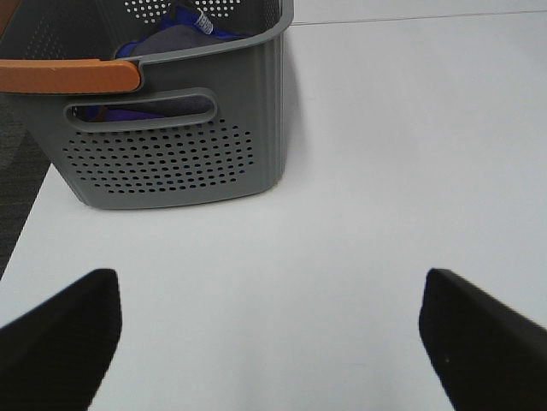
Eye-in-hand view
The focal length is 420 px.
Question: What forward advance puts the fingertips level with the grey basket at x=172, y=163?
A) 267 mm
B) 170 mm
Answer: A

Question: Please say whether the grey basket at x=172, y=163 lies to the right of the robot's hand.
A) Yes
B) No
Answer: B

